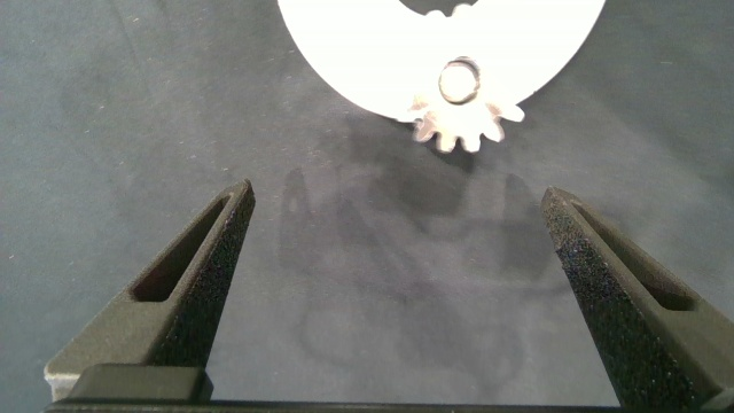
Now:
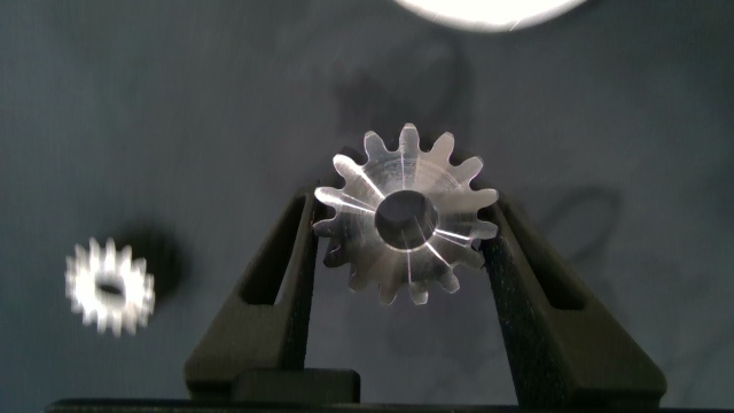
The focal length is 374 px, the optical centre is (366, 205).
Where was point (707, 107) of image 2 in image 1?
[665, 162]
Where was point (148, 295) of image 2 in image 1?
hidden
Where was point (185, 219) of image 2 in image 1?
hidden
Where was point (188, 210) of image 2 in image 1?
hidden
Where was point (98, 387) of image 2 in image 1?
out of view
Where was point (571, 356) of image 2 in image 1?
on the gripper
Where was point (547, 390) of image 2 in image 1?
on the gripper
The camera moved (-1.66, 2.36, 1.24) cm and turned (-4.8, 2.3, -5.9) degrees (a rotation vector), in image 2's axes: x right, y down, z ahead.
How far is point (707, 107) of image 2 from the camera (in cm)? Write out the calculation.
In image 1: (665, 162)
Lens distortion: small
Without the rotation = (665, 162) rotated by (4.8, -2.3, 5.9) degrees = (648, 162)
Shift in x = 648 − 707 = -59 px
Pixels from centre = 648 − 366 = 282 px
Depth = (focal length × move right − pixels from centre × move ahead) / shift = (374 × (-1.66) − 282 × 1.24) / (-59) = (-620.84 − 349.68) / (-59) = -970.52 / (-59) = 16.4 cm
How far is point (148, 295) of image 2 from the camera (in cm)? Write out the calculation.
In image 1: hidden, so can't triangulate
Depth ≈ 17.5 cm
